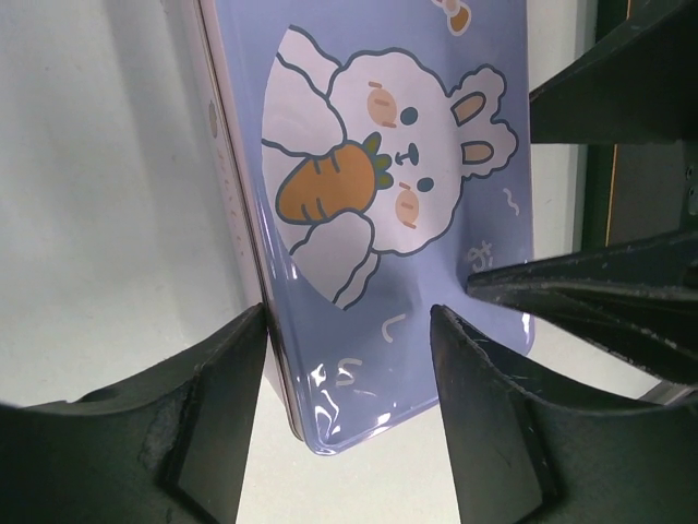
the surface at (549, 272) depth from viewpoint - 13.8 cm
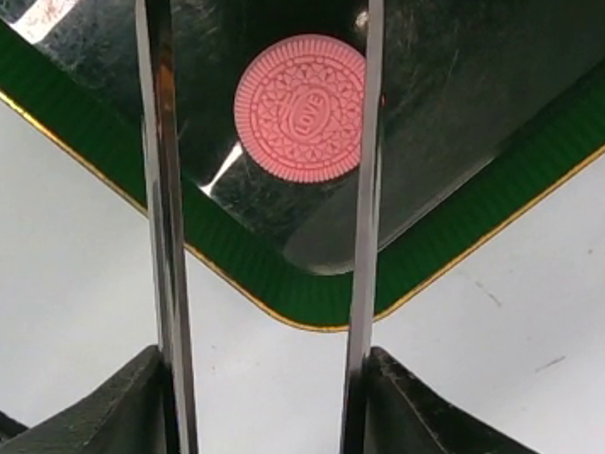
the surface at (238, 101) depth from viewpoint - 19.9 cm
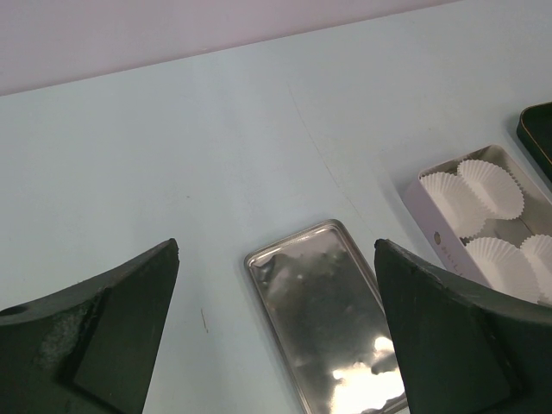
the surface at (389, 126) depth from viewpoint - 45.5 cm
